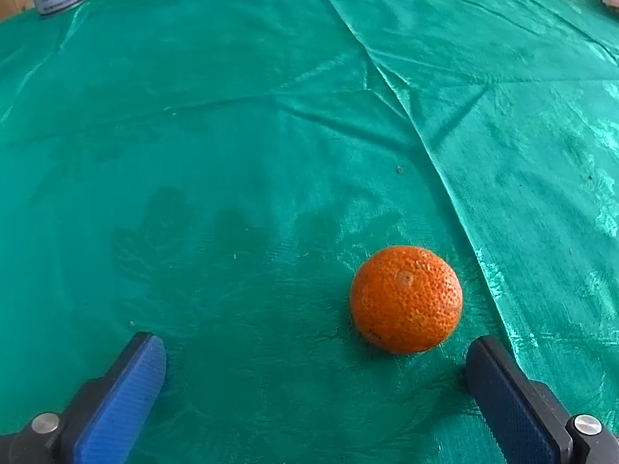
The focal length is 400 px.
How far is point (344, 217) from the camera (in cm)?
14.6
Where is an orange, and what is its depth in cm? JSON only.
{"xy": [406, 297], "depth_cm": 10.2}
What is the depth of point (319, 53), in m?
0.219
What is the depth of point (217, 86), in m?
0.199
